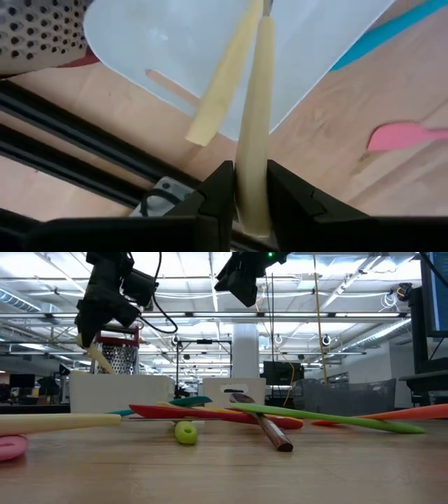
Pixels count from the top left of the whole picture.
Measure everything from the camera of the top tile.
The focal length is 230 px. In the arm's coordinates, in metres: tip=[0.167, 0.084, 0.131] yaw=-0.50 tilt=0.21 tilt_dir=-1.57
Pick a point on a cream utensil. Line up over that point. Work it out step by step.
Cream utensil: at (255, 105)
Spot straight below the gripper: (246, 168)
Error right in the picture ≈ 0.002 m
Error up in the picture ≈ 0.032 m
Picture right, in the arm's axes = (cos(yaw), sin(yaw)) = (cos(-0.50), sin(-0.50)) = (0.878, -0.479)
Picture up, in the arm's axes = (-sin(yaw), cos(yaw)) = (0.479, 0.878)
Move = error right * picture right + error up * picture up = 0.002 * (0.878, -0.479) + 0.032 * (0.479, 0.878) = (0.017, 0.027) m
Target = tip + move = (0.167, 0.084) + (0.017, 0.027) = (0.184, 0.111) m
Length of the move = sqrt(0.017^2 + 0.027^2) = 0.032 m
Lined up already (within 0.02 m)? 0.032 >= 0.02, so no
